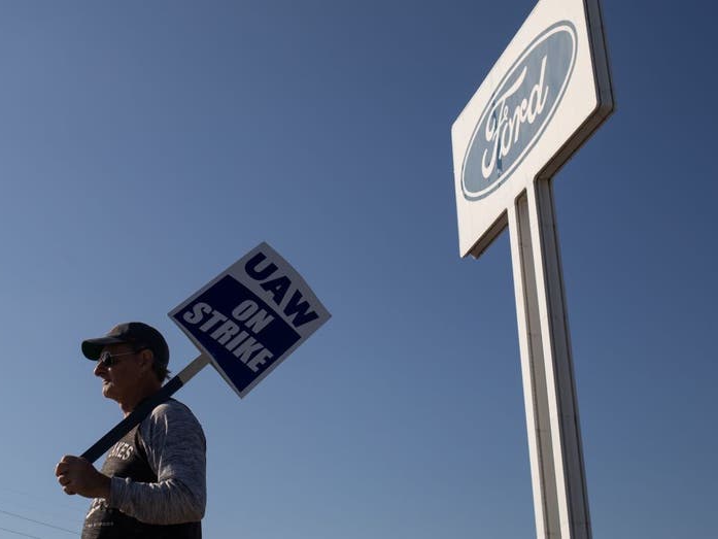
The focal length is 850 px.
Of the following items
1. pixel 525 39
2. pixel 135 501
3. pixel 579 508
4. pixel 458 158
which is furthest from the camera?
pixel 458 158

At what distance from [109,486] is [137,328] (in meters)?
1.01

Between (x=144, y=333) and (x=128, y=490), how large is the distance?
1.00m

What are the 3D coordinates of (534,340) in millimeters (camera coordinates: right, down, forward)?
(2014, 818, 9750)

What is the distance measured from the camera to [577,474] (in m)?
8.57

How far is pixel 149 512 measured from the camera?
9.37 feet

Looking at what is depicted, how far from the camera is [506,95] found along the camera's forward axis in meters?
11.1

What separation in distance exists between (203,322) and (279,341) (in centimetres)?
35

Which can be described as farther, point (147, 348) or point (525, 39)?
point (525, 39)

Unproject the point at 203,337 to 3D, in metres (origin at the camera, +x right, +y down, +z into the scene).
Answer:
(-0.67, 0.29, 3.71)

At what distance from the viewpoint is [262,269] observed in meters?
3.97

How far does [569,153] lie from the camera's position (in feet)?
30.7

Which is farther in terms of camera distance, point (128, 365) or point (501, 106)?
point (501, 106)

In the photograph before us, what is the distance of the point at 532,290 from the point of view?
10.1 metres

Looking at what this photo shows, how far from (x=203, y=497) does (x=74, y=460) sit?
0.45m

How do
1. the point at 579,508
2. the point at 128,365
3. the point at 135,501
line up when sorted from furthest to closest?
1. the point at 579,508
2. the point at 128,365
3. the point at 135,501

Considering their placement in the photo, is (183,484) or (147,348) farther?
(147,348)

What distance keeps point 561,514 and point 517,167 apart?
4.14m

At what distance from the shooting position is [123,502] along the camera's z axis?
286cm

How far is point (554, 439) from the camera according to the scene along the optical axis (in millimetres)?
8757

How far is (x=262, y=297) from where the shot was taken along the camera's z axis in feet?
12.9

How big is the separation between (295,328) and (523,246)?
6.88 meters

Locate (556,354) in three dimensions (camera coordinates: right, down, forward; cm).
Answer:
(210, 90, 898)
